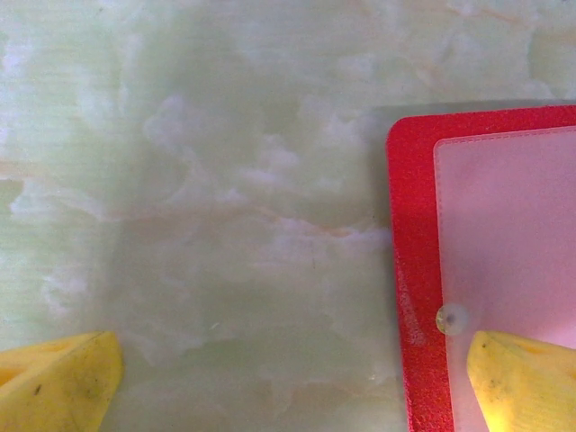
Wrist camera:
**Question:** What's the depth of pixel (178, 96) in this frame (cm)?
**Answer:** 9.6

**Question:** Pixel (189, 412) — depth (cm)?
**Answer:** 9.5

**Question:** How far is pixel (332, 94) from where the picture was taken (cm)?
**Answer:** 9.9

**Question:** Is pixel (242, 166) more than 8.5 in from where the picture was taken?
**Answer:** Nope.

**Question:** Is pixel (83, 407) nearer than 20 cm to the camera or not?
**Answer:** Yep.

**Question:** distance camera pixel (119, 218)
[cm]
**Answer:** 9.5

